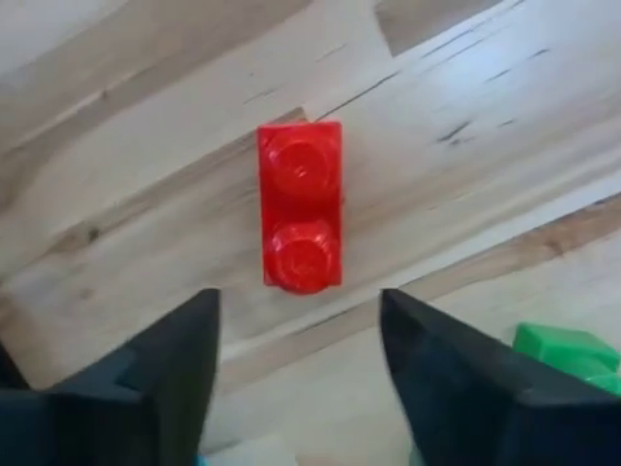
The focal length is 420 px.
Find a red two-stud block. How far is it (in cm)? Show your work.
Position in the image: (300, 205)
Edges: (299, 123), (299, 294)
Apparent size = 294 − 123 = 171 px
Actual size ≈ 5.7 cm
Depth = focal length × actual size / apparent size = 420 × 5.7 / 171 = 14.0 cm
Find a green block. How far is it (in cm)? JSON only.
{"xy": [575, 356], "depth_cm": 16.3}
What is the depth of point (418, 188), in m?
0.17
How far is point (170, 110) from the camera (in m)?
0.18
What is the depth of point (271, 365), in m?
0.20
